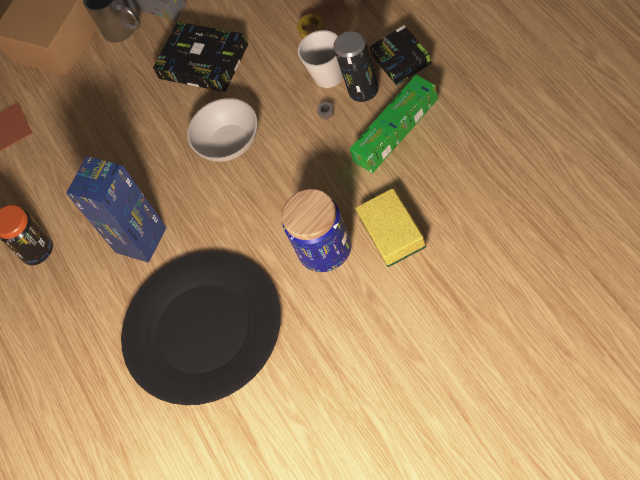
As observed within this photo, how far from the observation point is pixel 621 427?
149.5 centimetres

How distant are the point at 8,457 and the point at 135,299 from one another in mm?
312

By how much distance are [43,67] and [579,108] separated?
98.9cm

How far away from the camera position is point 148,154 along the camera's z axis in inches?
74.67

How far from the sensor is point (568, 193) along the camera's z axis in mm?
1682

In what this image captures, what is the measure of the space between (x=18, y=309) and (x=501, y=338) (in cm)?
79.9

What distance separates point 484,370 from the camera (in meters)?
1.576

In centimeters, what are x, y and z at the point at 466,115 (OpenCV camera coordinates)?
(24.3, -20.6, 179.1)

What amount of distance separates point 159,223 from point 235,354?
0.272 meters

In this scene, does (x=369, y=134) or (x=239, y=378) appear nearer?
(x=239, y=378)

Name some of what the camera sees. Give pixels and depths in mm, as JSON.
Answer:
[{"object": "box", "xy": [400, 55], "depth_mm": 1843}]

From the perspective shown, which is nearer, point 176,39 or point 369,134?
point 369,134

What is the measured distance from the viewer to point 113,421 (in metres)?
1.668

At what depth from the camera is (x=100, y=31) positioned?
2027mm

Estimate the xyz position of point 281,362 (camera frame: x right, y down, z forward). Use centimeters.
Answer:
(-5.9, 18.7, 165.3)

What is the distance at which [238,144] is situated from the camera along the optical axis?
185.9cm

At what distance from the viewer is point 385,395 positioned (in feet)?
5.221
